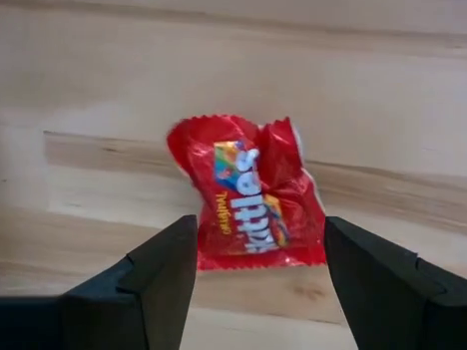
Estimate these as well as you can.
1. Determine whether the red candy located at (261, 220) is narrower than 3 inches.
Yes.
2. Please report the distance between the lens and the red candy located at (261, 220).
0.131 meters.
